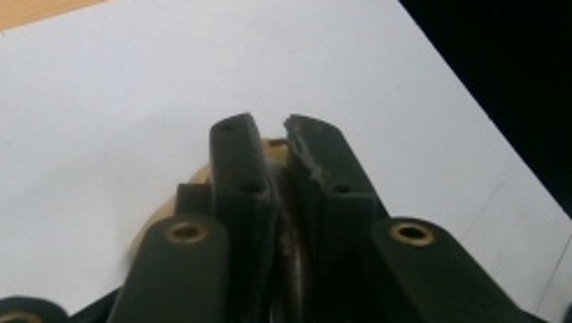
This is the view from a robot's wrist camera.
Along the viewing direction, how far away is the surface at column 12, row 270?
227 millimeters
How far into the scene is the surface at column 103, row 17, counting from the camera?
329 millimeters
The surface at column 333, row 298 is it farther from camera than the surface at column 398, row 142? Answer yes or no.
no
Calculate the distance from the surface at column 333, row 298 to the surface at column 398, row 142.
370 millimeters
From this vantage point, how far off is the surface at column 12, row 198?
243 millimeters
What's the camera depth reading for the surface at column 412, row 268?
73 millimeters
